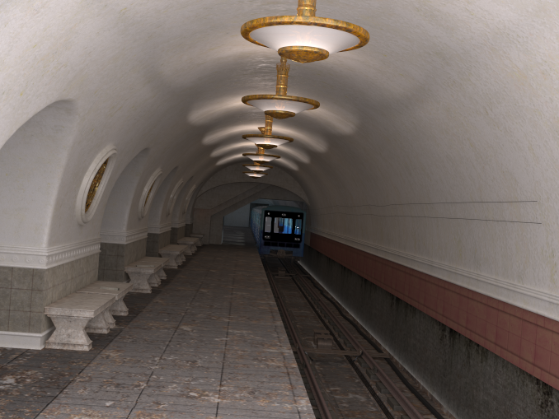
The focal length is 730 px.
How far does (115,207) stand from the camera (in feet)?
48.2

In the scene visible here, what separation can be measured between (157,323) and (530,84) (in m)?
6.85

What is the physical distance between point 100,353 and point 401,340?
7608 millimetres

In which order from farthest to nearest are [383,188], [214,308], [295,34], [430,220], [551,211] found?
1. [383,188]
2. [214,308]
3. [430,220]
4. [551,211]
5. [295,34]

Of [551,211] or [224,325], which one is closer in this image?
[551,211]

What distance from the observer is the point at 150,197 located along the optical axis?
55.3 feet

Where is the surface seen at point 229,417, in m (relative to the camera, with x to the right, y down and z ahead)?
(-0.45, 1.86, 6.53)

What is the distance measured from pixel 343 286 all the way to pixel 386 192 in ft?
27.5

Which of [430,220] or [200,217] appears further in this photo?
[200,217]

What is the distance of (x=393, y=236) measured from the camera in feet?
51.1

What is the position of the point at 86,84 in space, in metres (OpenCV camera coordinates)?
(-1.96, -1.27, 7.33)

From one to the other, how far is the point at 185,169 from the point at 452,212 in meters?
11.9

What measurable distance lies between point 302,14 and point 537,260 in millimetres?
4087

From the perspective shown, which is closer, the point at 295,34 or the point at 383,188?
the point at 295,34

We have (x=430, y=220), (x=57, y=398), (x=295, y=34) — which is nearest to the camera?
(x=295, y=34)

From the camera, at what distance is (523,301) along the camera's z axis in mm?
8379

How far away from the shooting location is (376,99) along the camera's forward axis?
10887 millimetres

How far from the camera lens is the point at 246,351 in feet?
31.4

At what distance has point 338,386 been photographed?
1292 centimetres

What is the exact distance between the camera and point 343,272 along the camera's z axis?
2350 cm

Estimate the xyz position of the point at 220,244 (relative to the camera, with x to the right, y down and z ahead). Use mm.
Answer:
(-2897, 1700, 35812)

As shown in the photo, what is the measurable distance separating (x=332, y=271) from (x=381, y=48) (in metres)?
18.2

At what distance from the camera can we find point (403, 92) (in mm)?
9666
